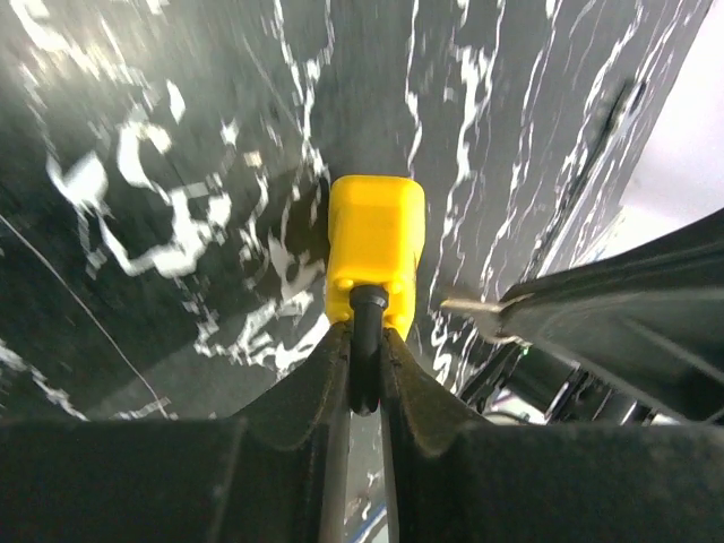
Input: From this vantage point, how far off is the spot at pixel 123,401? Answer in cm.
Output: Approximately 13 centimetres.
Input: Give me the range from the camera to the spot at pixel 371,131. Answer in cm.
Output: Approximately 16 centimetres.
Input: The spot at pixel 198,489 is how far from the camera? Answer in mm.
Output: Approximately 31 millimetres.
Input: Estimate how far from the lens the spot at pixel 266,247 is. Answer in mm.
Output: Approximately 145 millimetres.
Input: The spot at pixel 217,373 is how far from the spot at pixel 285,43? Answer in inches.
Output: Approximately 4 inches.
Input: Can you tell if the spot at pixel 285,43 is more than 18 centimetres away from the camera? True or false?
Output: False.
